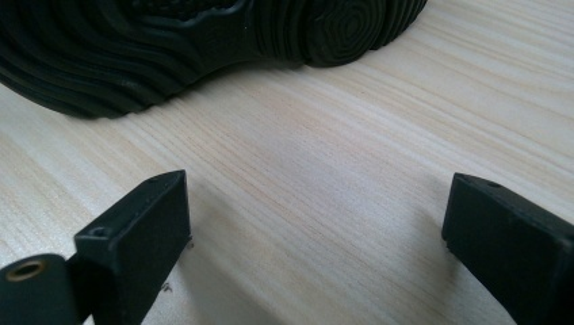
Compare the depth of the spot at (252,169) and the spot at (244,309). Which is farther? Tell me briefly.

The spot at (252,169) sits farther back.

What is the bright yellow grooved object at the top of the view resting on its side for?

The grooved object at the top is black or very dark, not bright yellow, and its purpose isn't clear from this view alone.

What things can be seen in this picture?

A dark ridged object that looks like a shoe sole, two black gripper fingers and a pale wood-grain surface are in view.

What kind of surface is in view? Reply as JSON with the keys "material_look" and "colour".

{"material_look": "wood grain", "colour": "pale beige"}

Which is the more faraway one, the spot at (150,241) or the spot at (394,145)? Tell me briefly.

My answer is the spot at (394,145).

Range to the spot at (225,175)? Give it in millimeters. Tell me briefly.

It's roughly 112 mm from the lens.

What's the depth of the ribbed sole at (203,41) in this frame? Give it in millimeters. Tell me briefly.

About 104 mm from the camera.

